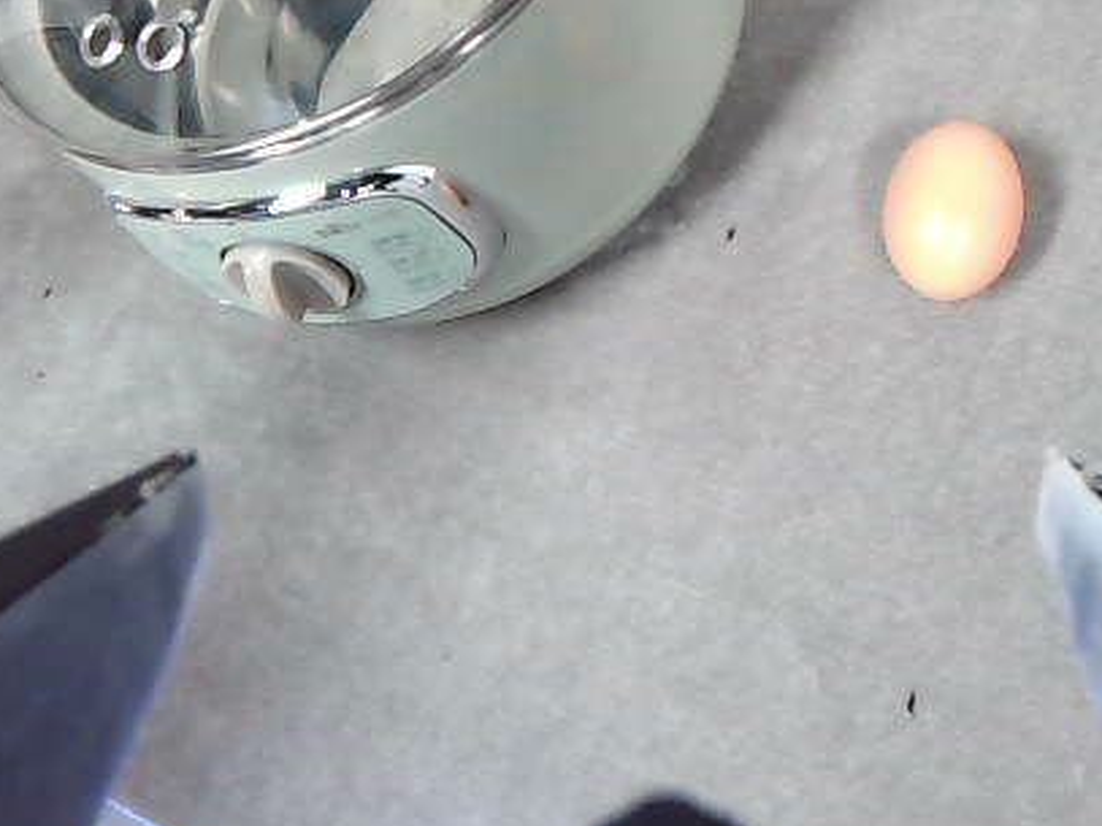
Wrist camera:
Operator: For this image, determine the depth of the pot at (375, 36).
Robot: 49.7 centimeters
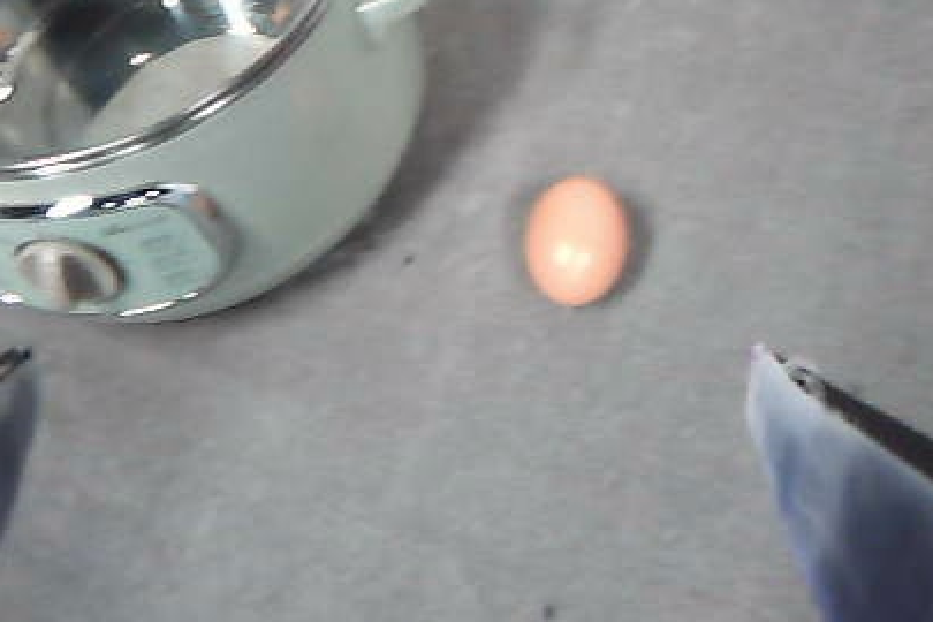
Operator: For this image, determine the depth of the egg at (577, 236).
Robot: 43.1 centimeters
